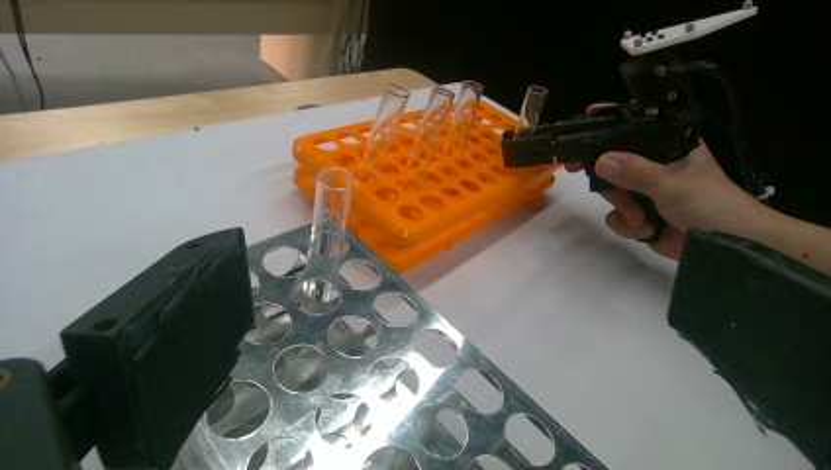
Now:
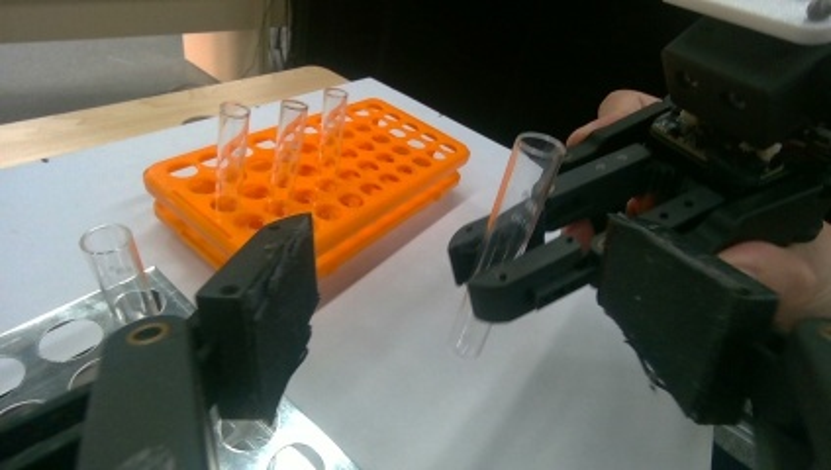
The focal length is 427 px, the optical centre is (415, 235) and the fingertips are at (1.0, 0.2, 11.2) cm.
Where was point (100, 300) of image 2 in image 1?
[302, 234]
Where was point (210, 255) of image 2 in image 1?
[352, 219]
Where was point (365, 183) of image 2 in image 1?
[480, 171]
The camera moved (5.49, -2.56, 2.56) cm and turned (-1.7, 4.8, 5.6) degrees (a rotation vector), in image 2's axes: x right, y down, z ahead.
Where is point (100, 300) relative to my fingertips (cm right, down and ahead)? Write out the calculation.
Same point in image 1: (302, 234)
Lens distortion: small
Corrected for the turn = (302, 234) rotated by (1.7, -4.8, -5.6) degrees = (263, 234)
Disparity in x = 263 - 100 = 163 px
Pixels from centre = 263 - 415 = -152 px
Depth = (focal length × move right - pixels from centre × move ahead) / disparity = (427 × 5.49 - (-152) × 2.56) / 163 = (2344.23 - (-389.12)) / 163 = 2733.35 / 163 = 16.8 cm
Right of the camera = (x - centre x) × depth / focal length = (100 - 415) × 16.8 / 427 = -12.4 cm
Down from the camera = (y - centre y) × depth / focal length = (300 - 235) × 16.8 / 427 = 2.6 cm
From the fingertips = (right, down, depth) - fingertips = (-12.4, 2.6, 16.8) - (1.0, 0.2, 11.2) = (-13.4, 2.4, 5.6) cm
Would closing now pinch that exact spot? no
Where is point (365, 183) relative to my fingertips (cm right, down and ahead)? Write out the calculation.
Same point in image 1: (480, 171)
Lens distortion: small
Corrected for the turn = (480, 171) rotated by (1.7, -4.8, -5.6) degrees = (437, 154)
Disparity in x = 437 - 365 = 72 px
Pixels from centre = 437 - 415 = 22 px
Depth = (focal length × move right - pixels from centre × move ahead) / disparity = (427 × 5.49 - 22 × 2.56) / 72 = (2344.23 - 56.32) / 72 = 2287.91 / 72 = 31.8 cm
Right of the camera = (x - centre x) × depth / focal length = (365 - 415) × 31.8 / 427 = -3.7 cm
Down from the camera = (y - centre y) × depth / focal length = (183 - 235) × 31.8 / 427 = -3.9 cm
From the fingertips = (right, down, depth) - fingertips = (-3.7, -3.9, 31.8) - (1.0, 0.2, 11.2) = (-4.7, -4.1, 20.6) cm
Would closing now pinch that exact spot? no
